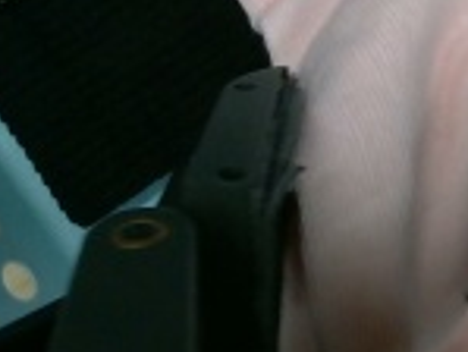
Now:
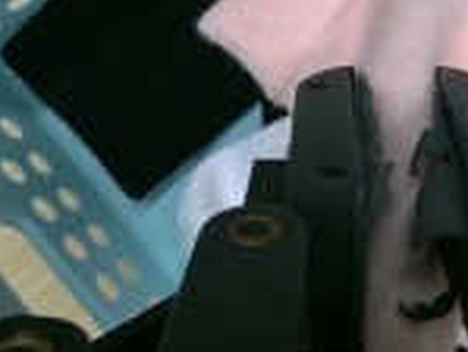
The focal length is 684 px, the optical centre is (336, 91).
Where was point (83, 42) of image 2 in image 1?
out of view
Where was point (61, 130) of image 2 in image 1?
out of view
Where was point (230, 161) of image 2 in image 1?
hidden
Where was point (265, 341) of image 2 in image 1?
on the gripper
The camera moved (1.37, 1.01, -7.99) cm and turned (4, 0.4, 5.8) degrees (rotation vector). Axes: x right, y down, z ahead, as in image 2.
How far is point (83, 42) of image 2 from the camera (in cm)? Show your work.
Match in image 1: out of view, so can't triangulate
Depth ≈ 23.1 cm
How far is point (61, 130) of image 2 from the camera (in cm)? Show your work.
Match in image 1: out of view, so can't triangulate
Depth ≈ 23.8 cm
